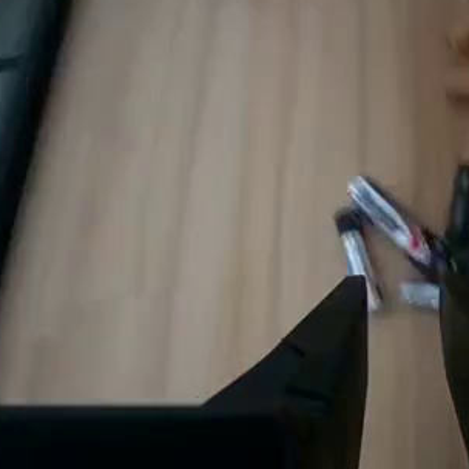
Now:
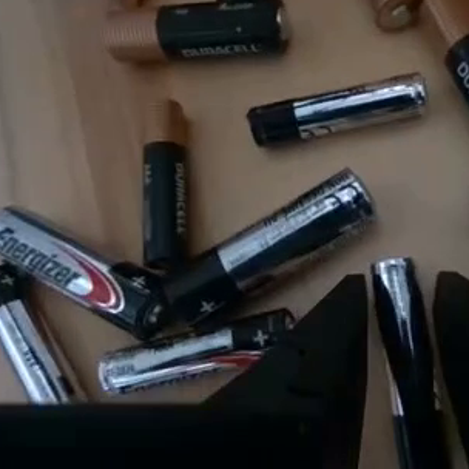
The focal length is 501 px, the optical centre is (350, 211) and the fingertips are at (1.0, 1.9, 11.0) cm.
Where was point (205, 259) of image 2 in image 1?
out of view
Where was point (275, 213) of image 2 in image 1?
out of view
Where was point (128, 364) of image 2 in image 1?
[419, 289]
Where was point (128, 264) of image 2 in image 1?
[429, 231]
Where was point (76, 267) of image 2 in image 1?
[401, 224]
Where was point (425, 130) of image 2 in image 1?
out of view
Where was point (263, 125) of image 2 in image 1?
out of view
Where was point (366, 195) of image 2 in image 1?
out of view
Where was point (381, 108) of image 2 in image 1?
out of view
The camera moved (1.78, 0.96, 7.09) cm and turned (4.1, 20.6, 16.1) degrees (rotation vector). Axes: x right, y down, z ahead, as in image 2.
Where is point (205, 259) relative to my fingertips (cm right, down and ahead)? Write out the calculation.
Match in image 1: out of view, so can't triangulate
Depth ≈ 11.0 cm
Right of the camera = (x − centre x) × depth / focal length = (205 − 350) × 11.0 / 501 = -3.2 cm
Down from the camera = (y − centre y) × depth / focal length = (259 − 211) × 11.0 / 501 = 1.1 cm
Offset = (right, down, depth) − fingertips = (-3.2, 1.1, 11.0) − (1.0, 1.9, 11.0) = (-4.2, -0.8, 0.0) cm
Between the fingers? maybe
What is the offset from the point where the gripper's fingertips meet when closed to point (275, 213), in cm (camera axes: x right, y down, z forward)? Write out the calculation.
Match in image 1: out of view, so can't triangulate
Depth ≈ 11.3 cm
Right of the camera = (x − centre x) × depth / focal length = (275 − 350) × 11.3 / 501 = -1.7 cm
Down from the camera = (y − centre y) × depth / focal length = (213 − 211) × 11.3 / 501 = 0.0 cm
Offset = (right, down, depth) − fingertips = (-1.7, 0.0, 11.3) − (1.0, 1.9, 11.0) = (-2.7, -1.9, 0.3) cm
Between the fingers? maybe
